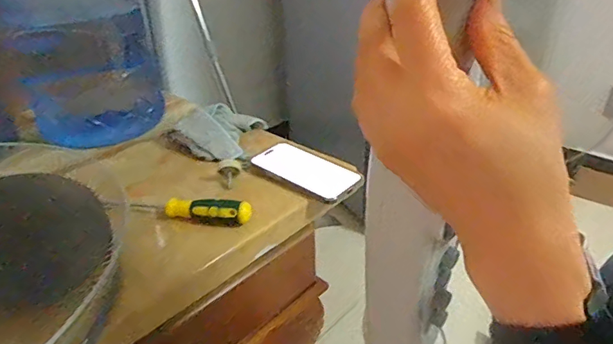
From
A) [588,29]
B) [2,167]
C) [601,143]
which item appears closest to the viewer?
[2,167]

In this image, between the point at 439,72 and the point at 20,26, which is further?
the point at 20,26

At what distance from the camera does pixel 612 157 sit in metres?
1.342

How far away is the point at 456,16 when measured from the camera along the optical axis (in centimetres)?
20.1

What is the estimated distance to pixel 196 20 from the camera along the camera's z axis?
1.130 meters

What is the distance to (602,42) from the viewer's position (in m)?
1.219

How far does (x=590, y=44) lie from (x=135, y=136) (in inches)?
47.53

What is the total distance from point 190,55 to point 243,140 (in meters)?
0.519

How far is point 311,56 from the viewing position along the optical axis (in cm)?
138.3

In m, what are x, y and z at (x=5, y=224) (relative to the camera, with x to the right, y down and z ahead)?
(-0.422, 0.074, 0.635)

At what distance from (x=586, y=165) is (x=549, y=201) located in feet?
4.684

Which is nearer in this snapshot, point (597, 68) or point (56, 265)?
point (56, 265)

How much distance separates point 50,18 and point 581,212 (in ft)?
4.856

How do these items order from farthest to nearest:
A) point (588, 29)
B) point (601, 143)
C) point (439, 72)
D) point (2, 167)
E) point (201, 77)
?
point (601, 143), point (588, 29), point (201, 77), point (2, 167), point (439, 72)

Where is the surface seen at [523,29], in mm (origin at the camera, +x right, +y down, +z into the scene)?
(626, -413, 1305)

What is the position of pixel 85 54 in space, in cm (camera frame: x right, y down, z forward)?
(-35.2, -18.7, 72.0)

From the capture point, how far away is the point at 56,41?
0.696m

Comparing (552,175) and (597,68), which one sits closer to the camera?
(552,175)

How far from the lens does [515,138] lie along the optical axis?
0.173 meters

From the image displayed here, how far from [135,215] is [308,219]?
0.206 metres

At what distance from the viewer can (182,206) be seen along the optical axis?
52.3cm

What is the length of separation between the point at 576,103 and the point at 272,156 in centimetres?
109.9

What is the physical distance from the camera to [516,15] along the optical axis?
129.8 centimetres
